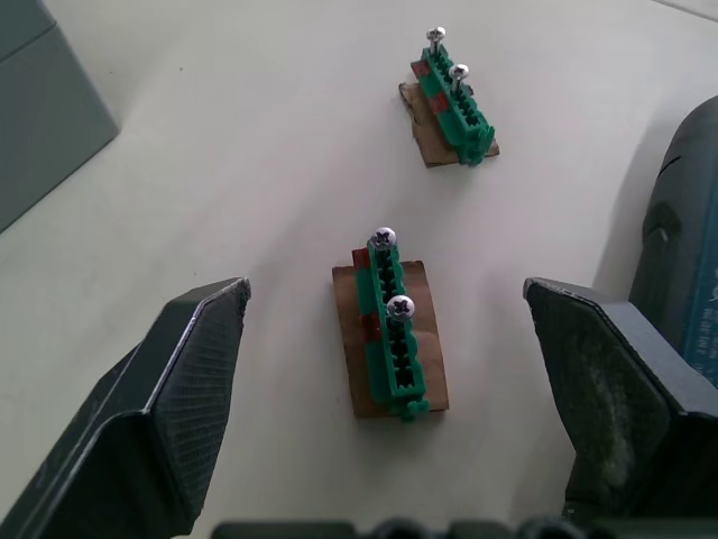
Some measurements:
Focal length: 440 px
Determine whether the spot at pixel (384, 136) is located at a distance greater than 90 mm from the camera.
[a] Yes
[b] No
a
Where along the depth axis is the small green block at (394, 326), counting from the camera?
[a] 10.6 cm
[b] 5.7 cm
a
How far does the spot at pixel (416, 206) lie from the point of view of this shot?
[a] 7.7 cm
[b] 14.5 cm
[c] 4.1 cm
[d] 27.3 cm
b
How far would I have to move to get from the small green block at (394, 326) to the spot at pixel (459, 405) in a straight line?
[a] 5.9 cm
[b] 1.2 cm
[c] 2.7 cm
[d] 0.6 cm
c
